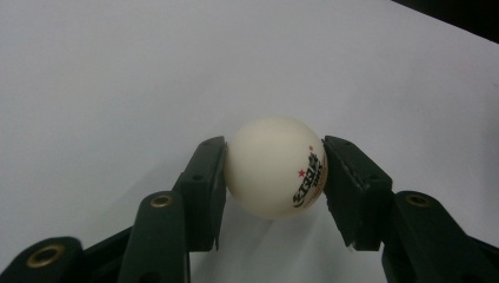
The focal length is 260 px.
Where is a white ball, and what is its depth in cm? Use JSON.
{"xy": [275, 162], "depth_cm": 7.2}
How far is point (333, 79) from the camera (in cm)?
19.1
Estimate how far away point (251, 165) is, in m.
0.075
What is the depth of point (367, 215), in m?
0.069
